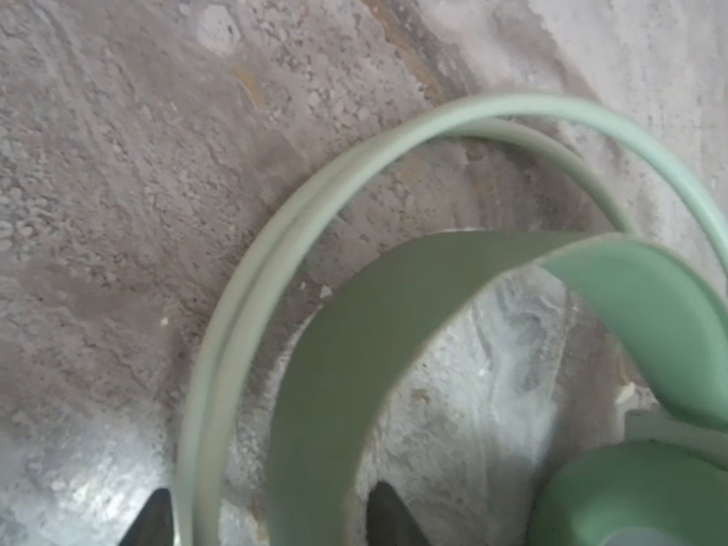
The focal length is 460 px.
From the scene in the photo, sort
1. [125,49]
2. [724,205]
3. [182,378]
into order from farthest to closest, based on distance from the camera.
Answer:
[724,205], [182,378], [125,49]

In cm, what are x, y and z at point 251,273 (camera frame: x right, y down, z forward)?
(-2.9, 0.0, 11.4)

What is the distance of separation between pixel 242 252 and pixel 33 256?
49 mm

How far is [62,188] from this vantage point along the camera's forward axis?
91mm

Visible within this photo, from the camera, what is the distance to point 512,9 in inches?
6.07

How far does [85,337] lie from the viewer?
9.9 centimetres

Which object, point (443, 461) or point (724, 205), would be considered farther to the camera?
point (724, 205)

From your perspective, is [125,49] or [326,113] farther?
[326,113]

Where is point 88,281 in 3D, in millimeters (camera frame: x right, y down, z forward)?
(-64, 2, 97)

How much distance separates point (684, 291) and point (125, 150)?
147mm

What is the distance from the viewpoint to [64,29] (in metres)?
0.09

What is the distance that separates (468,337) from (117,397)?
0.11 m

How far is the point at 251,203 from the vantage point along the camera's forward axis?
0.383ft

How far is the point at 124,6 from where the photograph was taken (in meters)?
0.09

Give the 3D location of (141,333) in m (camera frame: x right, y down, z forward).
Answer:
(-0.055, 0.014, 0.107)

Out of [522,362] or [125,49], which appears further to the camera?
[522,362]

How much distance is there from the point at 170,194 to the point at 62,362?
0.04m

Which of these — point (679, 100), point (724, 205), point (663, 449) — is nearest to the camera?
point (663, 449)

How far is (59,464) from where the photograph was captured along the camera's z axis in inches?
3.97

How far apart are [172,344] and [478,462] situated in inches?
4.85

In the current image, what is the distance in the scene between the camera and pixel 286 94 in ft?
0.38

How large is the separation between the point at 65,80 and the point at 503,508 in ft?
0.66

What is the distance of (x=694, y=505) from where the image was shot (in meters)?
0.15
